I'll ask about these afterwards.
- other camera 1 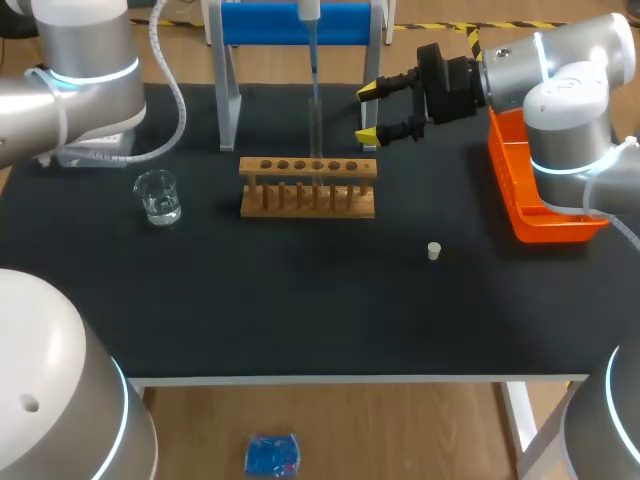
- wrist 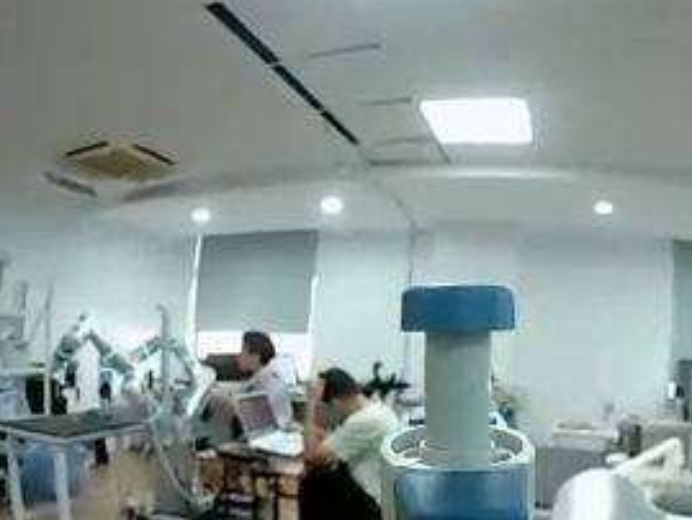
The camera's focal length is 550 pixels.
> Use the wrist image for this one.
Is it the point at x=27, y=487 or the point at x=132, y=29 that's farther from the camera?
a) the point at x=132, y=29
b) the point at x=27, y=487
b)
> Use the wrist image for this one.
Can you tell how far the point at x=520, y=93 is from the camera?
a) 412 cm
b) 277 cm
b)
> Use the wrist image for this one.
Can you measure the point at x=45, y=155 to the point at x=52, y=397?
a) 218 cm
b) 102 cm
a)
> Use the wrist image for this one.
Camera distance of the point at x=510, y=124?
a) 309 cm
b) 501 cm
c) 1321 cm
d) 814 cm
a)
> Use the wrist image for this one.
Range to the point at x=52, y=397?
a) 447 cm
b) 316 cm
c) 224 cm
a)
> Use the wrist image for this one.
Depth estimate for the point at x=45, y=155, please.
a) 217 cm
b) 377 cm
b)
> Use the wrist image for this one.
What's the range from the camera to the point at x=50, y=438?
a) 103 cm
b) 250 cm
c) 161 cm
b)
